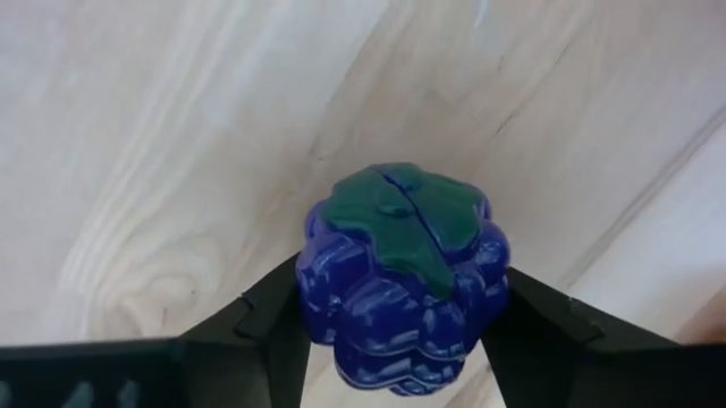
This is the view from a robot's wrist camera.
Tell me the distance between the spot at (674,84) and the spot at (193,109). Answer in cm. Answer in JSON.
Answer:
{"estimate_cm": 13.9}
Tell me the distance between the spot at (541,81) and the spot at (196,273). Answer in cm. Answer in JSON.
Answer:
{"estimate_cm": 12.4}
Tell me the distance between the spot at (698,44) and the spot at (441,325). Answer in cm. Answer in JSON.
Answer:
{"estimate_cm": 10.7}
Find the depth of the spot at (196,273). Answer in cm. Answer in JSON.
Answer:
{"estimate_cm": 12.4}
What's farther from the viewpoint: the spot at (674,84) or the spot at (327,305)? Answer in JSON.
Answer:
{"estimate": "spot at (674,84)"}
Can you tell how far the spot at (193,109) is from the camera (cm)? Answer in JSON.
Answer:
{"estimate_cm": 10.7}
Work out how far the spot at (541,81) is from the camera's viewpoint. Answer in cm. Answer in JSON.
Answer:
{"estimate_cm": 10.4}
